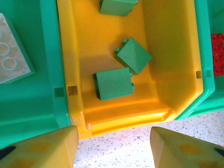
my fingertips and the cream lego @ column 10, row 52: how far apart?
(a) 9.3 cm
(b) 13.1 cm
Answer: b
my fingertips and the yellow container @ column 122, row 118: how far apart?
(a) 9.9 cm
(b) 5.3 cm
(c) 18.5 cm
Answer: b
